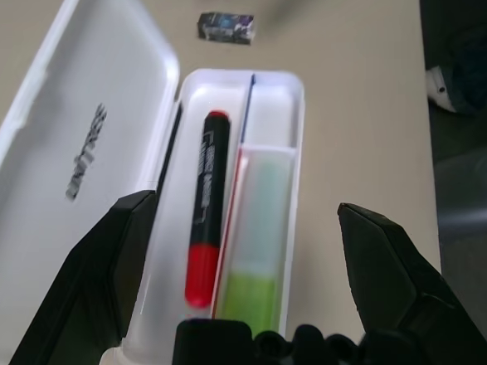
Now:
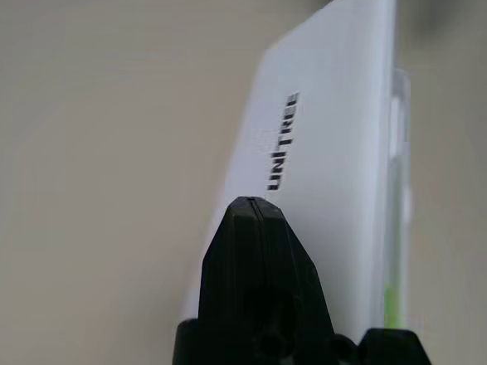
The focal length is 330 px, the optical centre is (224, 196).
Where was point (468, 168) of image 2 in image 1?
[343, 174]
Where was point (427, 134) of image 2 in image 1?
[314, 144]
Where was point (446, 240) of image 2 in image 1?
[324, 239]
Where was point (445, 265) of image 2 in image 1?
[322, 259]
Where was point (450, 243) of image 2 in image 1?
[326, 241]
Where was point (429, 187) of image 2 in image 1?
[313, 193]
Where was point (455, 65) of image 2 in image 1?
[338, 78]
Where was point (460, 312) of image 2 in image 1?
[330, 297]
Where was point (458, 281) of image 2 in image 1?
[330, 272]
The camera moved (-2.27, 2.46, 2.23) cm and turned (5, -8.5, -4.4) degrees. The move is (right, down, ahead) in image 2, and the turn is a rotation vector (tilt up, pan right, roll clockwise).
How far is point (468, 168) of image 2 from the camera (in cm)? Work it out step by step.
Match in image 1: (343, 174)
Lens distortion: small
Corrected for the turn = (343, 174) rotated by (-5, 8.5, 4.4) degrees = (402, 214)
Disparity in x = 402 - 468 = -66 px
Pixels from centre = 402 - 224 = 178 px
Depth = (focal length * move right - pixels from centre * move ahead) / disparity = (330 * (-2.27) - 178 * 2.23) / (-66) = (-749.1 - 396.94) / (-66) = -1146.04 / (-66) = 17.4 cm
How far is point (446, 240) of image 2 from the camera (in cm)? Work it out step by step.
Match in image 1: (324, 239)
Lens distortion: small
Corrected for the turn = (324, 239) rotated by (-5, 8.5, 4.4) degrees = (378, 282)
Disparity in x = 378 - 446 = -68 px
Pixels from centre = 378 - 224 = 154 px
Depth = (focal length * move right - pixels from centre * move ahead) / disparity = (330 * (-2.27) - 154 * 2.23) / (-68) = (-749.1 - 343.42) / (-68) = -1092.52 / (-68) = 16.1 cm
